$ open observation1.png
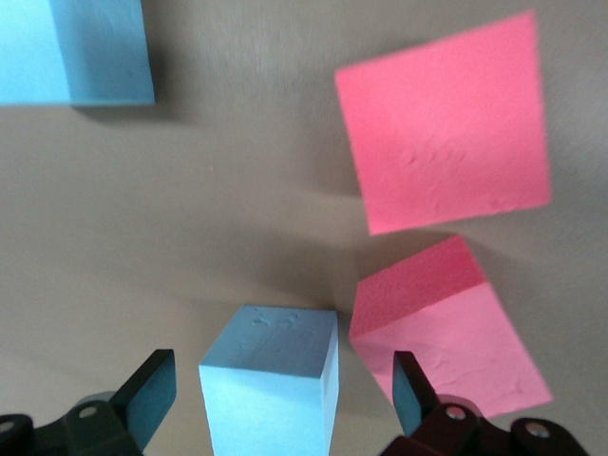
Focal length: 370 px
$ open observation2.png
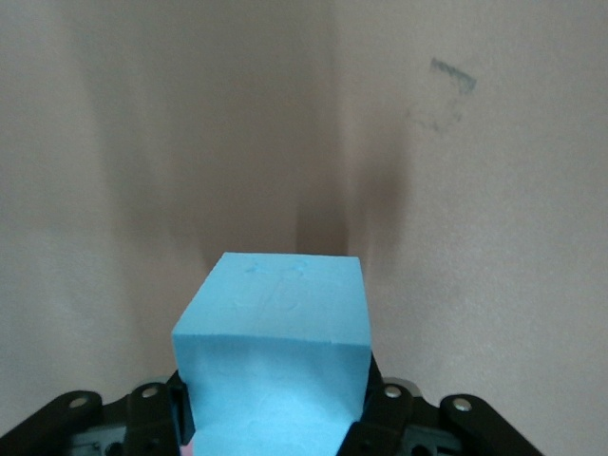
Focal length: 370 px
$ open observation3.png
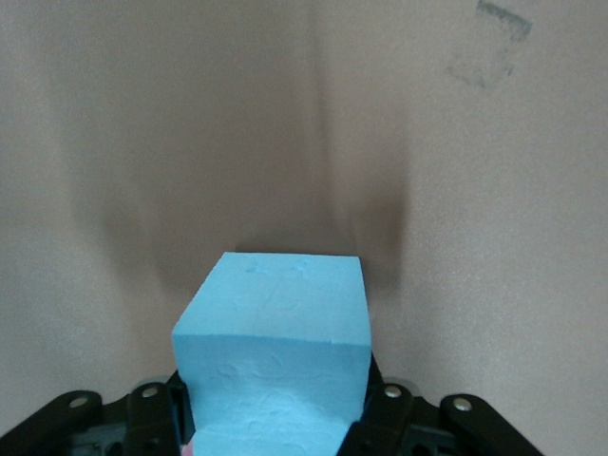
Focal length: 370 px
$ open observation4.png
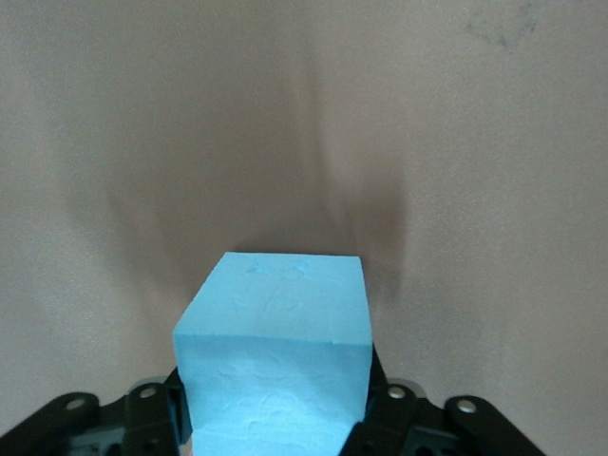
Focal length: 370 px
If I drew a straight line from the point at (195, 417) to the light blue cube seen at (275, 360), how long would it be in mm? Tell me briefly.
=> The distance is about 38 mm.
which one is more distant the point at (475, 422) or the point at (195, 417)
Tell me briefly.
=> I think the point at (195, 417).
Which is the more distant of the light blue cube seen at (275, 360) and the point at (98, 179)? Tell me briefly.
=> The point at (98, 179) lies farther out.
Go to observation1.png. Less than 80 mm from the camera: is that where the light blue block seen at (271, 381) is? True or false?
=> False
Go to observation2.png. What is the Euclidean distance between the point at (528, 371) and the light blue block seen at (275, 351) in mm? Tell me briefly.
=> About 146 mm.
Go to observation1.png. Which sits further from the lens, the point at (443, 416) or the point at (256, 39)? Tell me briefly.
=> The point at (256, 39) is the farther one.
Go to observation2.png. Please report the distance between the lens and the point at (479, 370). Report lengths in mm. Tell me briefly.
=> 189 mm.
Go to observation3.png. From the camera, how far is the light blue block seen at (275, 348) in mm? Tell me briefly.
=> Looks like 109 mm.
